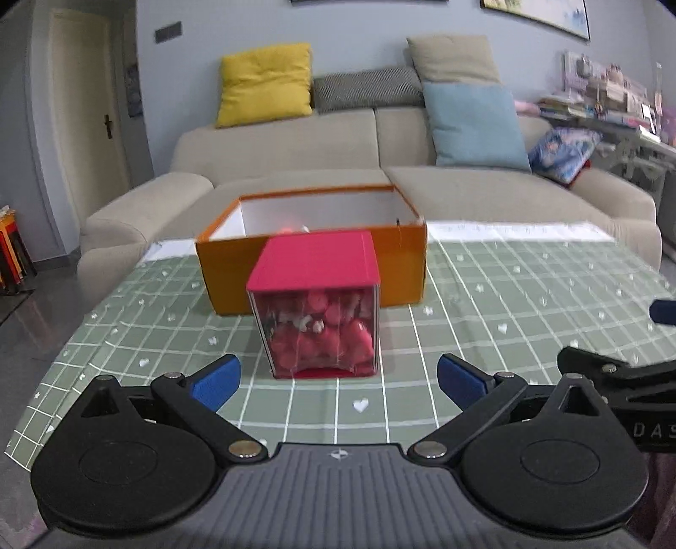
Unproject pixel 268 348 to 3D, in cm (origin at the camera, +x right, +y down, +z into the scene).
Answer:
(-7.0, 6.4, 30.2)

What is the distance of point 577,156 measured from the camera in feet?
2.944

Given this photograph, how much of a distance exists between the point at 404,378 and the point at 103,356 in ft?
1.321

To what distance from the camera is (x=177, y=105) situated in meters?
1.274

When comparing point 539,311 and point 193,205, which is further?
point 193,205

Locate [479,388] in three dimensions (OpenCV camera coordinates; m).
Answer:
(0.049, 0.037, 0.099)

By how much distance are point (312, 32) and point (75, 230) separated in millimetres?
2107

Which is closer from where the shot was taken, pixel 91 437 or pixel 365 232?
pixel 91 437

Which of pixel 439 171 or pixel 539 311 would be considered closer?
pixel 539 311

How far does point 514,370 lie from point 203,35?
1.767 m

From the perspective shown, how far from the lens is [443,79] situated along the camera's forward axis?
1141 mm

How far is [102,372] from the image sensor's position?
32.1 centimetres

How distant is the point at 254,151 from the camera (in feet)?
3.999

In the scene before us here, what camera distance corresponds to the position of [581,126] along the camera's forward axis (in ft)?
3.332

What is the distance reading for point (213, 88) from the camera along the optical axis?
124.8cm

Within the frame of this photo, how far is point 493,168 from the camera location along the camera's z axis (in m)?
1.078

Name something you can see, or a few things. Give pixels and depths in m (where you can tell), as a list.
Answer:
- green checked tablecloth (507, 304): 0.397 m
- pink-lidded clear box (315, 304)
- open orange cardboard box (402, 266): 0.382 m
- beige sofa (296, 148): 1.213 m

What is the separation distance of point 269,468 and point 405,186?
36.74 inches
